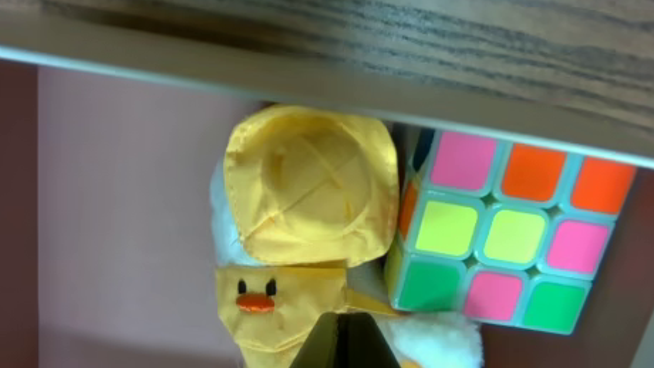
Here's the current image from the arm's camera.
<question>What distance is the spot at pixel (60, 304) from the camera at? Give it in m. Digits only.</question>
<answer>0.194</answer>
<question>Roughly how far is the spot at pixel (60, 304) from the spot at pixel (366, 245) in the actual scene? Give it in m. Digits only.</question>
<answer>0.142</answer>
<question>In the actual world, the spot at pixel (152, 149) is how far from the spot at pixel (449, 192)? Give it in m. Digits only.</question>
<answer>0.112</answer>
<question>how far between the spot at pixel (378, 205) and the spot at pixel (265, 280)
Give it in m. Digits only.</question>
<answer>0.039</answer>
<question>Identify whichever of the spot at pixel (265, 280) and the spot at pixel (152, 149) lies farther from the camera.</question>
<answer>spot at pixel (152, 149)</answer>
<question>Is it more than 0.3 m from the camera to the spot at pixel (366, 245)?</question>
<answer>Nope</answer>
<question>Find the depth of the spot at pixel (586, 230). Give it in m. Digits only.</question>
<answer>0.125</answer>
<question>Check whether the distance from the camera to the spot at pixel (378, 205) exceeds 0.2 m.</question>
<answer>Nope</answer>
